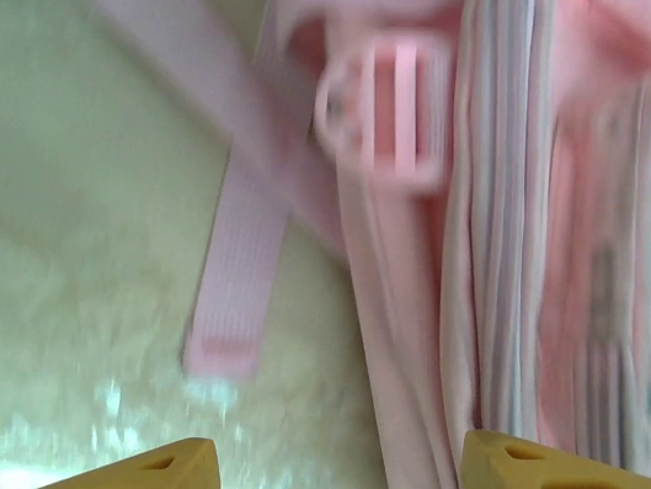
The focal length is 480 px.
### The loose pink strap @ column 235, row 288 won't move. To reach it, does the buckle @ column 379, row 110 go up or down in the image?
(a) down
(b) up
(a) down

### With the buckle @ column 379, row 110 as the goal, is the required motion of the loose pink strap @ column 235, row 288 to the left or to the right in the image?
(a) right
(b) left
(a) right

